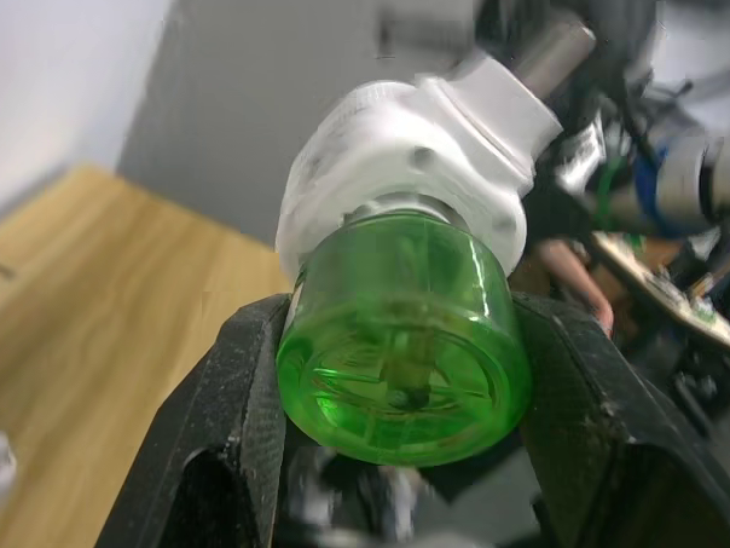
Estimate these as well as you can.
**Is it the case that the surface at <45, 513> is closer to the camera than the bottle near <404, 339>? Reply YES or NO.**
NO

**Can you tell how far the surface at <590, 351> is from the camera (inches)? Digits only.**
2.7

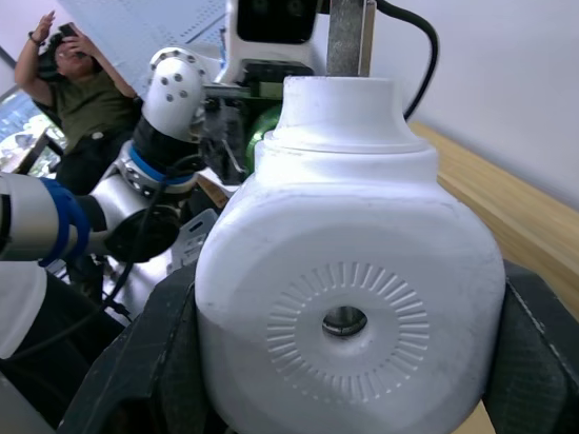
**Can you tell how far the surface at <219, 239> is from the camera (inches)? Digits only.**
2.8

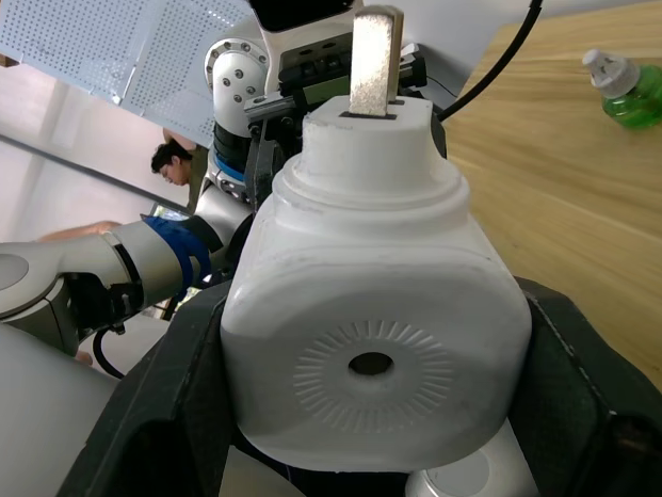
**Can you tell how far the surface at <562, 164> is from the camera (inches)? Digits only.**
15.1

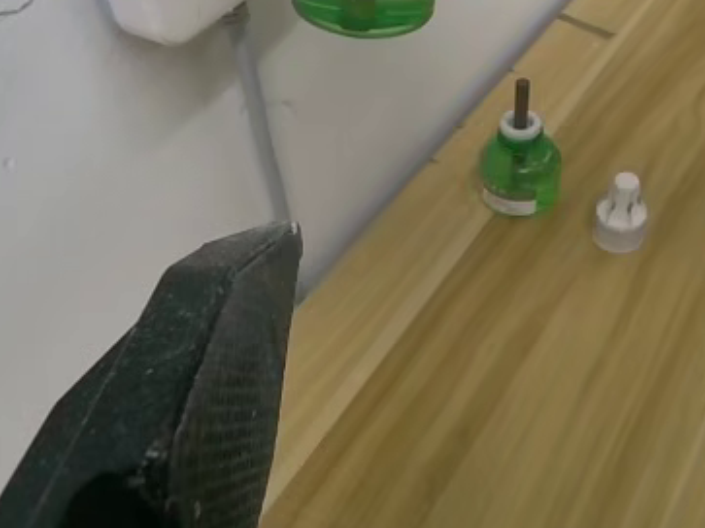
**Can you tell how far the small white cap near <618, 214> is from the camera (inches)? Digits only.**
14.6

